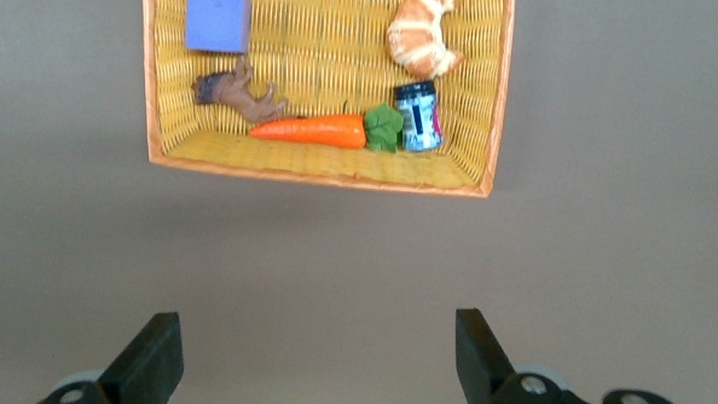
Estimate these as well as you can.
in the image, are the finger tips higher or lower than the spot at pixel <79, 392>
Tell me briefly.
The finger tips are higher in the image.
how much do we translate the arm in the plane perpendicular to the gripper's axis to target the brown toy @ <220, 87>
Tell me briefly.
It needs 13.6 cm left and 8.4 cm up.
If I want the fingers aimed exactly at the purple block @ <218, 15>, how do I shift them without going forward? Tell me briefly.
Jog 12.7 cm left and 16.0 cm up.
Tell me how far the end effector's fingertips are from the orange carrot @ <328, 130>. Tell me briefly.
Estimated at 39.4 cm.
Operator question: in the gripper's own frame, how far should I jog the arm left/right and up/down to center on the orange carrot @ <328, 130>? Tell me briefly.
Go 1.2 cm left and 3.4 cm up.
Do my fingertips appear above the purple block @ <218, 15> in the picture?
No.
